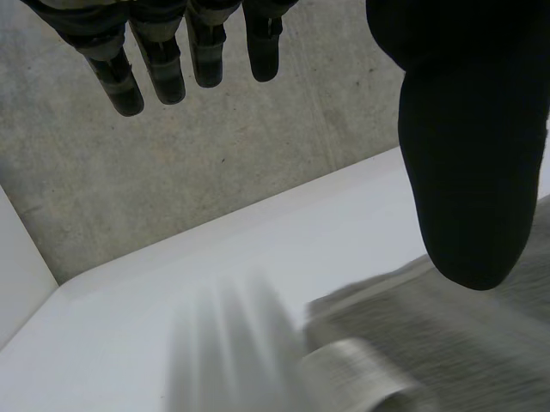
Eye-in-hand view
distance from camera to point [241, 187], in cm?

Roughly 65.9 cm from the viewpoint.

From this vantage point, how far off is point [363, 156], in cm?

71.0 cm from the camera.

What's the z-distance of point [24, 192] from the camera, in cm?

Roughly 56.9 cm.

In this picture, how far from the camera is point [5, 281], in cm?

Looks like 48.0 cm.

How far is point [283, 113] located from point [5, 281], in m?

~0.524 m

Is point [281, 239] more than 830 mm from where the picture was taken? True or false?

false

